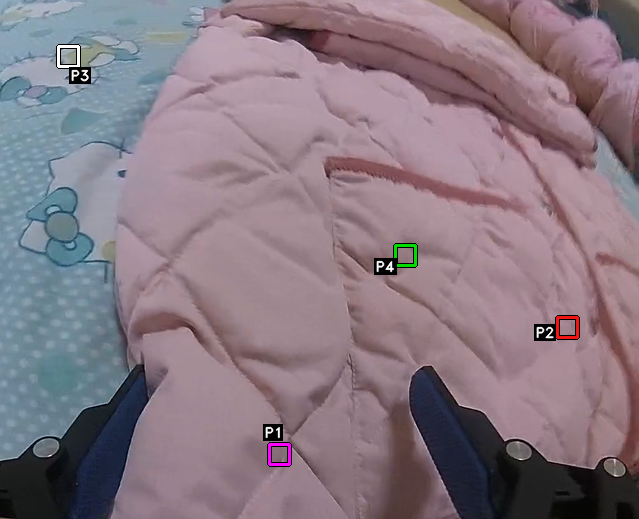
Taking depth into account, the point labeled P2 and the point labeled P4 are 0.12 metres apart.
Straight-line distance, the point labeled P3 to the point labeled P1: 0.29 metres.
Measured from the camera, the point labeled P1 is 0.10 metres away.
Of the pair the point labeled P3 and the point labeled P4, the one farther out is the point labeled P3.
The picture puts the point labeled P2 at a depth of 0.18 metres.
